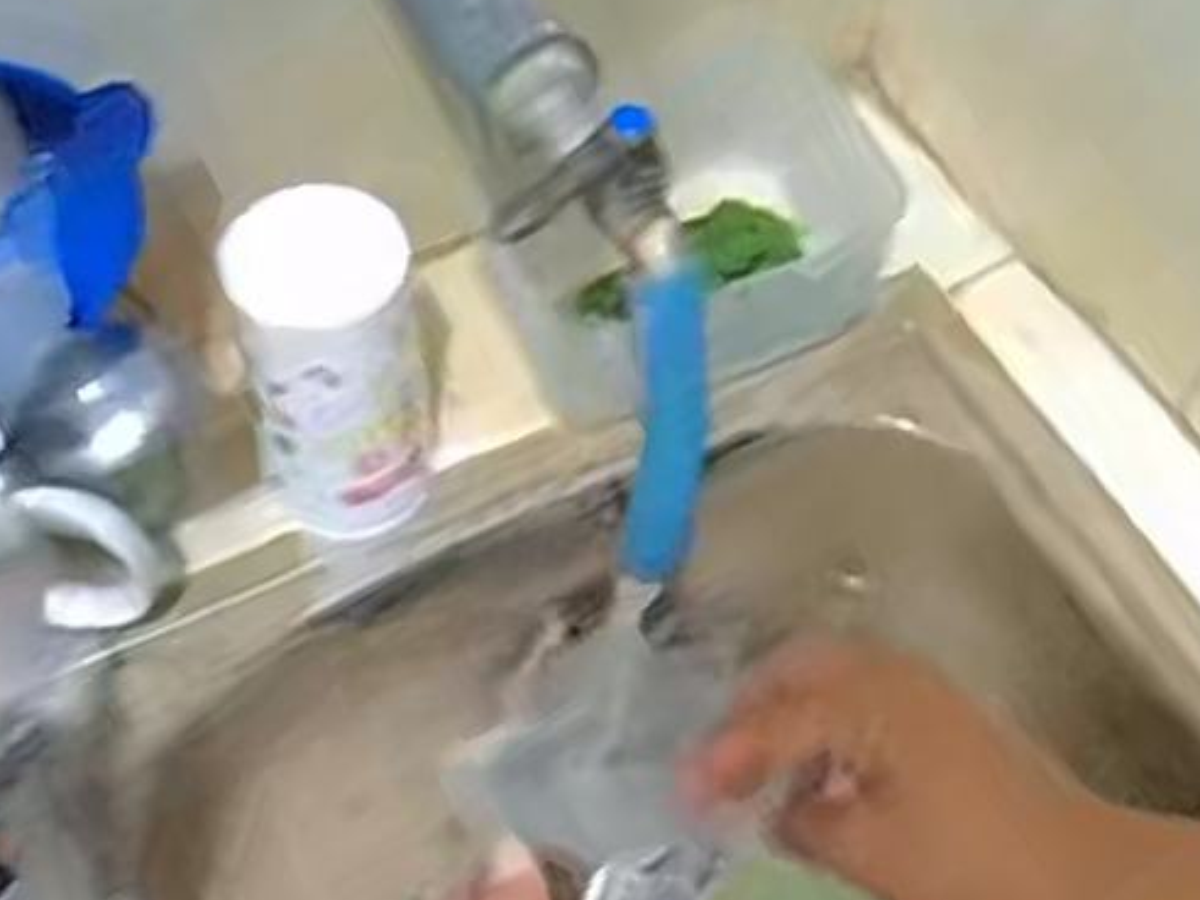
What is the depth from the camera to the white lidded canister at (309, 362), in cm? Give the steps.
Opposite edges: (293, 185), (379, 538)
True size across the view ≈ 13.4 cm
Size in the image = √((379 − 293)² + (538 − 185)²) = 363 px
Focal length ≈ 1600 px
Distance = focal length × true size ÷ size in the image = 1600 × 13.4 ÷ 363 = 59.1 cm
